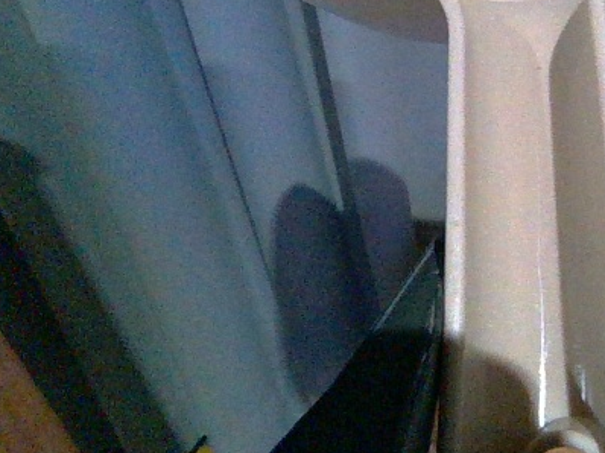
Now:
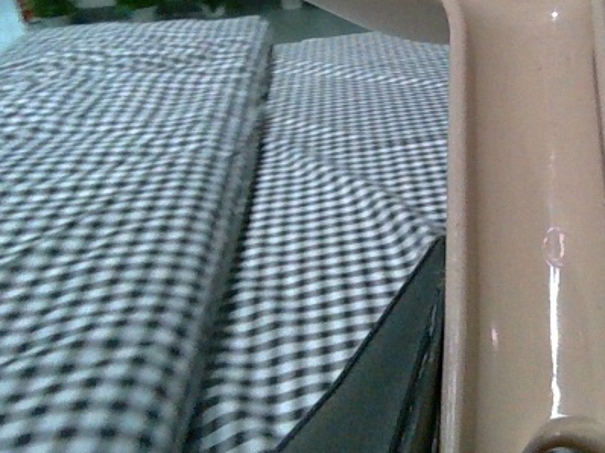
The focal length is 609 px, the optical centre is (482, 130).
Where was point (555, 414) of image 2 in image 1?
moved
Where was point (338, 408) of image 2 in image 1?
on the gripper
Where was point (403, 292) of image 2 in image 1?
on the gripper
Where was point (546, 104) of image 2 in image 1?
moved
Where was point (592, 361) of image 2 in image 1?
moved
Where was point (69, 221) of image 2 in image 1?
out of view
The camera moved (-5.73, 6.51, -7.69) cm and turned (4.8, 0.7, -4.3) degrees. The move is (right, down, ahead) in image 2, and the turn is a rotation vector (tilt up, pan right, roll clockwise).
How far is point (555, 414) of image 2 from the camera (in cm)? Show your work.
In image 1: it moved, so can't triangulate
Estimated depth ≈ 7.7 cm
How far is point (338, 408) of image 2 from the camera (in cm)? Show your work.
In image 1: it moves with the camera, so can't triangulate
Estimated depth ≈ 6.4 cm
